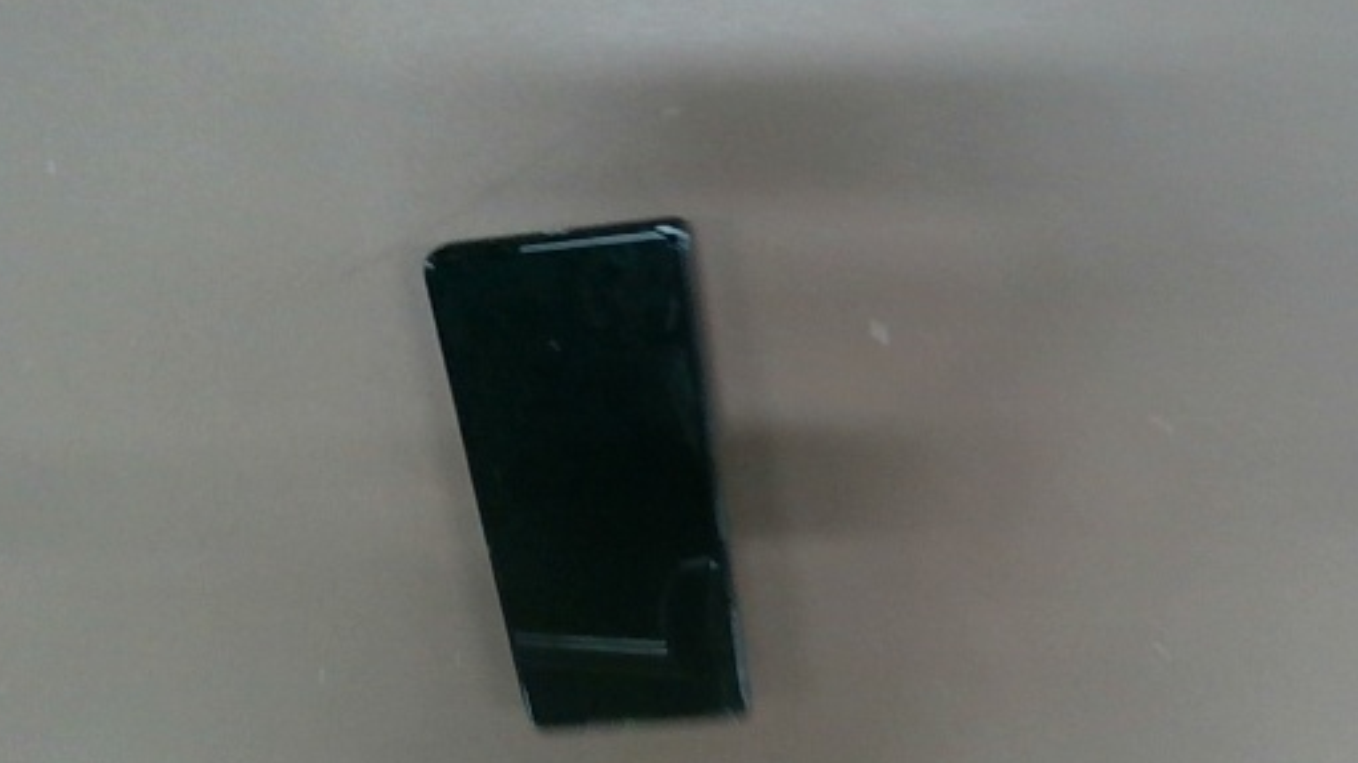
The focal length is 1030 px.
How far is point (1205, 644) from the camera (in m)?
0.333
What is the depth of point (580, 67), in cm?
26.6
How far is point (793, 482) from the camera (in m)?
0.312
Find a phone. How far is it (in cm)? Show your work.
Pixel: (567, 330)
Edge pixels: (476, 492), (716, 464)
Apparent span = sqrt((716 - 476)^2 + (492 - 464)^2) = 242 px
Actual span: about 7.1 cm
Depth = focal length * actual span / apparent span = 1030 * 7.1 / 242 = 30.2 cm
